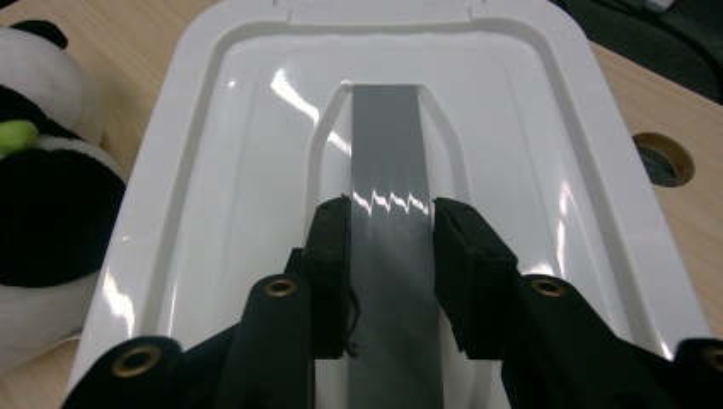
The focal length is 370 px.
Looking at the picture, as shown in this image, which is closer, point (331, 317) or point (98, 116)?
point (331, 317)

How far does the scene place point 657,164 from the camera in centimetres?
29.5

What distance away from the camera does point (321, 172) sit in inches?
6.64

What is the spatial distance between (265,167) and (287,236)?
0.04m

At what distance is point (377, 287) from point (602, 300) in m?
0.09

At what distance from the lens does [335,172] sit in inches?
6.60

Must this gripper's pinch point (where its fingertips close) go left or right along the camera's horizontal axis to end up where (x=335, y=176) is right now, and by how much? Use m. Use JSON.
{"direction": "left", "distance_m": 0.020}

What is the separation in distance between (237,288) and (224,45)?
13.3cm

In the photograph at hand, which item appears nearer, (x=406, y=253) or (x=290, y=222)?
(x=406, y=253)

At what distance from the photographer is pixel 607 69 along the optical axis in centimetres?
32.2

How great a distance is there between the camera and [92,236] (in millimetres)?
190

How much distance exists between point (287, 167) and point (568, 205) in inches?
4.89

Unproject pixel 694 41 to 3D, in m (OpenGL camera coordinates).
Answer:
(1.102, 0.540, -1.213)

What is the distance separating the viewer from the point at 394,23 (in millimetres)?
196

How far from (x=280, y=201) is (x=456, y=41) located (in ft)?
0.41

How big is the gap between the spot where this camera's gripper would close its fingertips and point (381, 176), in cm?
2.8

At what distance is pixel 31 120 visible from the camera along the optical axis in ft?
0.61

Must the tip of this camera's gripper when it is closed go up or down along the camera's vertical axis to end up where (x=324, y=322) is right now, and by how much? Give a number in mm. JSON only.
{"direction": "down", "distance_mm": 17}

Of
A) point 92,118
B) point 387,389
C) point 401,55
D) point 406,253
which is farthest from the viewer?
point 92,118

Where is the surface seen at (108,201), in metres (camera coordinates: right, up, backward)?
(-0.136, 0.002, -0.199)

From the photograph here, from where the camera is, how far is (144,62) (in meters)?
0.33

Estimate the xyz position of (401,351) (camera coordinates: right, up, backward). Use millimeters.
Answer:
(10, -36, -92)

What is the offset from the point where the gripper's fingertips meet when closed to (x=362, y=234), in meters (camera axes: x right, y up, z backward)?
(-0.008, -0.001, -0.003)

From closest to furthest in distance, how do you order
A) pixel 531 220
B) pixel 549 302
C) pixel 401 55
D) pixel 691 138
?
pixel 549 302 → pixel 531 220 → pixel 401 55 → pixel 691 138

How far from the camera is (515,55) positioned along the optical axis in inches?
7.57

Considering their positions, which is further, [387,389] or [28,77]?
[28,77]

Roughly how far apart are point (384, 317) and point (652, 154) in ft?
1.03
